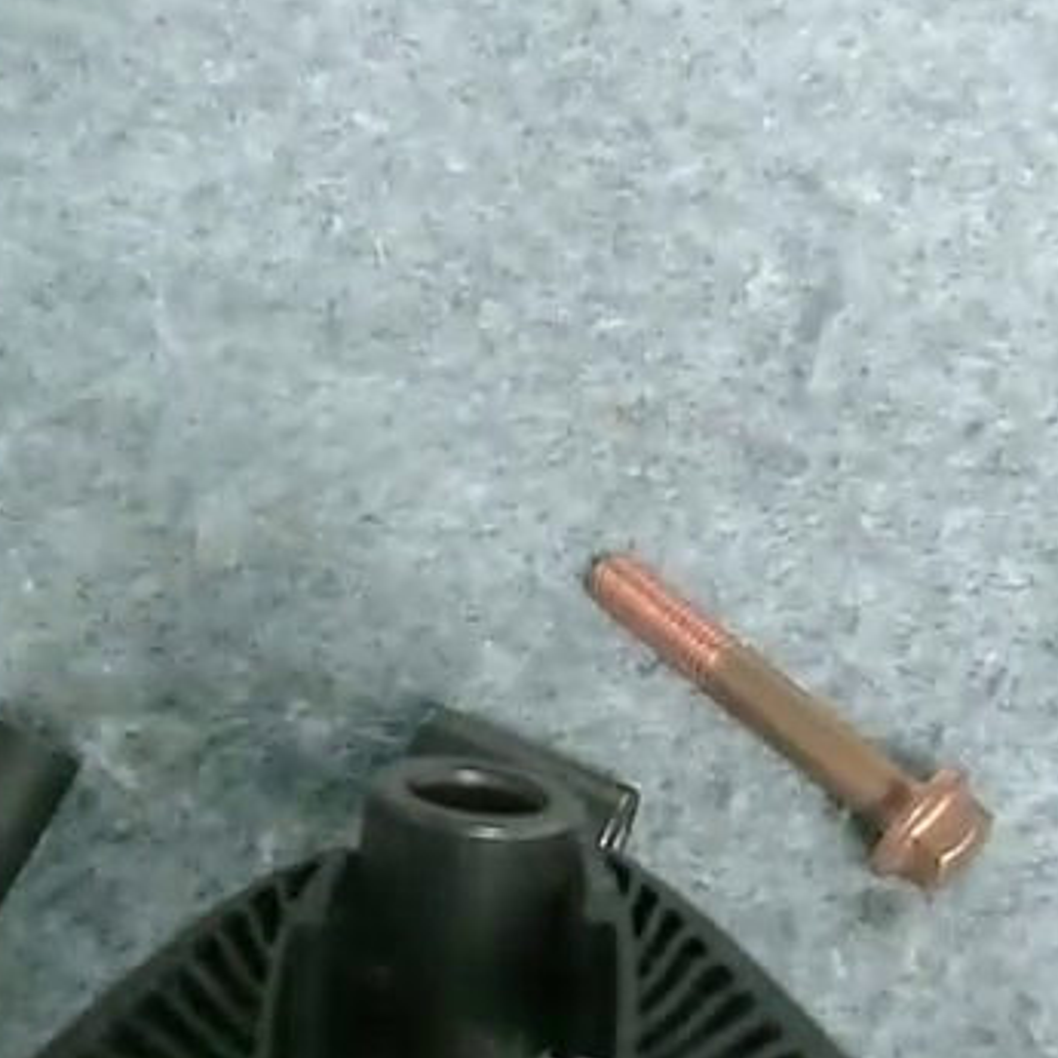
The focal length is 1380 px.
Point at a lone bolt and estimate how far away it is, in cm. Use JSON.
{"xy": [786, 725], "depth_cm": 21.2}
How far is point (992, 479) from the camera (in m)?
0.239
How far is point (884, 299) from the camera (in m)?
0.259
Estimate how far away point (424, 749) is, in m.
0.205
